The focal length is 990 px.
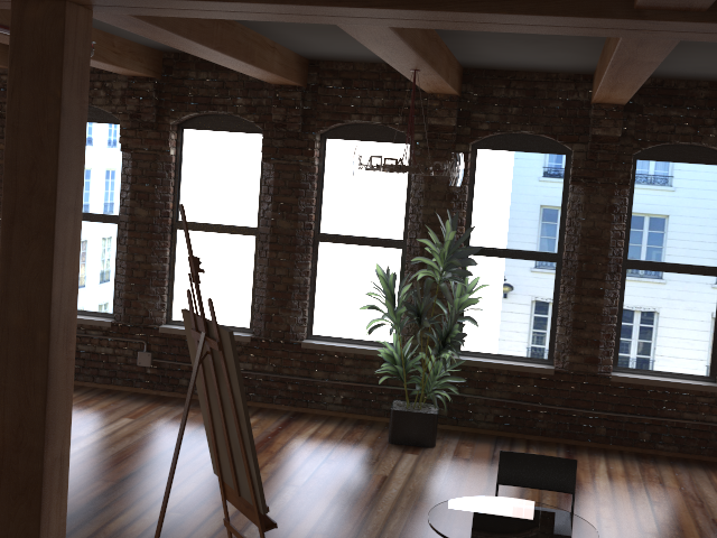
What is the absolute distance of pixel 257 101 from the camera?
9.50 m

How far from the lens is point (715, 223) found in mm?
9017

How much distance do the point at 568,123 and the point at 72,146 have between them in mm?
5256

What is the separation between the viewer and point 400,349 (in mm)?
8940

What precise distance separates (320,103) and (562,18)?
5.31 m

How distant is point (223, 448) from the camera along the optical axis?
5.26 meters

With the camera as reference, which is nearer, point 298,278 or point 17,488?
point 17,488

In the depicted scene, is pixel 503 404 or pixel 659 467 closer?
pixel 659 467

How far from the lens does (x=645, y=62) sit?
5.78 m

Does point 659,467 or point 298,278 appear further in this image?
point 298,278

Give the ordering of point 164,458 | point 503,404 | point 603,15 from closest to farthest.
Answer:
point 603,15, point 164,458, point 503,404

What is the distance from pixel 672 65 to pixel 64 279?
17.0ft

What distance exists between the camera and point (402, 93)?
30.3 ft

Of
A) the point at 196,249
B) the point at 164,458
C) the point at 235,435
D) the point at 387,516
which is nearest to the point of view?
the point at 235,435

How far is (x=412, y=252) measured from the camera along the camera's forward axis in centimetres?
941

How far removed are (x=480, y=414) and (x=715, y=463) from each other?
214 cm

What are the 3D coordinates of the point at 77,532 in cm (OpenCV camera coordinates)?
(-175, 164, 621)

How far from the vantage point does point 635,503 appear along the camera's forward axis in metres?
7.60

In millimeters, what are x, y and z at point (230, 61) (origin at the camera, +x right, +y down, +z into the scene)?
(-968, -1569, 7467)

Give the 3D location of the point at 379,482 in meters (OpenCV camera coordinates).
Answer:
(0.16, 1.64, 7.66)

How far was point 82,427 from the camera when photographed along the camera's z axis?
859cm

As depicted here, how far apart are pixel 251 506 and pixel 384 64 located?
17.3 ft

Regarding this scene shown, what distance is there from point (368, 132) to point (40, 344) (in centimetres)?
517
